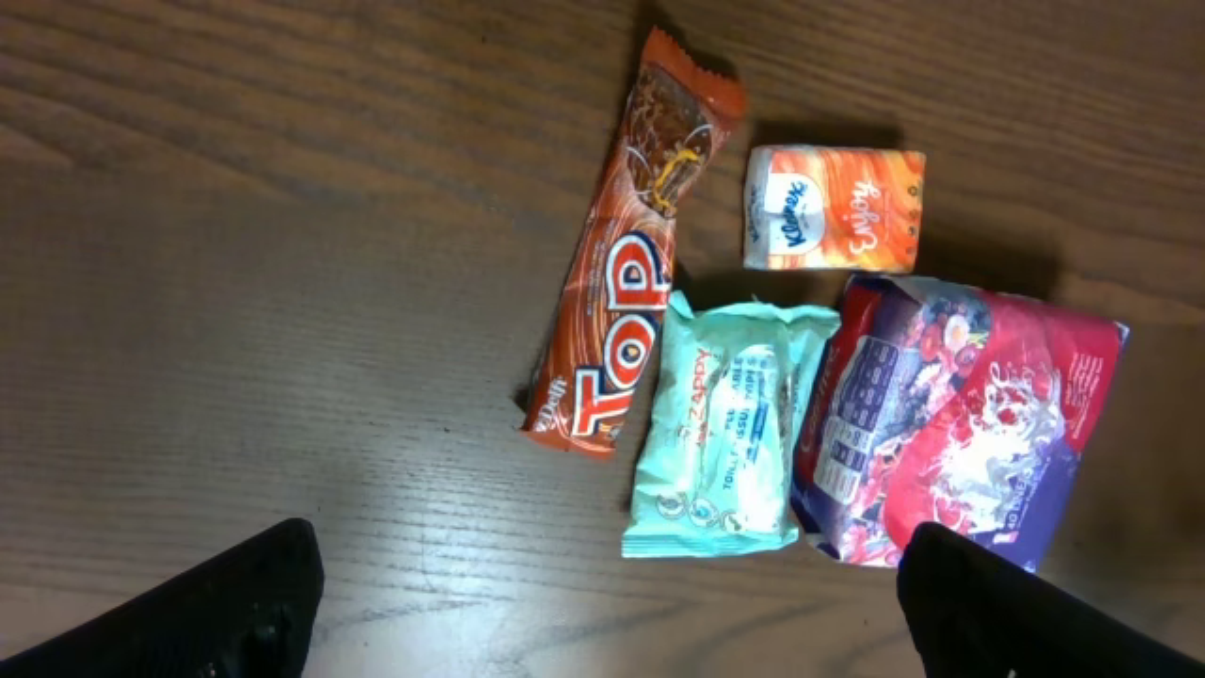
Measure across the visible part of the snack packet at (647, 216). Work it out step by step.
Physical size: about 16.6 cm
Endpoints: (569, 448), (697, 69)
Size in pixels = sqrt((697 - 569)^2 + (448 - 69)^2) = 400 px
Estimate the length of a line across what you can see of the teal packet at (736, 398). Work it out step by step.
Physical size: about 12.3 cm
Endpoints: (706, 557), (755, 303)
Size in pixels = sqrt((755 - 706)^2 + (557 - 303)^2) = 259 px
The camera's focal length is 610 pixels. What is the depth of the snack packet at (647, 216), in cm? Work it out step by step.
Depth = focal length * physical size / size in pixels = 610 * 16.6 / 400 = 25.3 cm
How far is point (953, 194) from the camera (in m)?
0.296
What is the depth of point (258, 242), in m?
0.240
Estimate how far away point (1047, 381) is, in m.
0.257
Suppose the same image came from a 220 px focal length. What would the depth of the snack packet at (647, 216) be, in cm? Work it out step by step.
Depth = focal length * physical size / size in pixels = 220 * 16.6 / 400 = 9.1 cm
